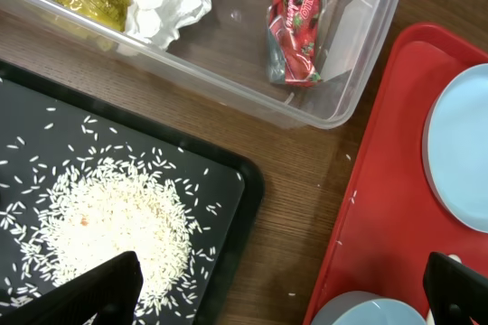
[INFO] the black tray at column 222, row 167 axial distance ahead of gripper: 0.16 meters
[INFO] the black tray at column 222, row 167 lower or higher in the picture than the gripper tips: higher
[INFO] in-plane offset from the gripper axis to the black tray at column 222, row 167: 0.05 meters to the left / 0.04 meters down
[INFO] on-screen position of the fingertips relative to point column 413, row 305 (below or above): above
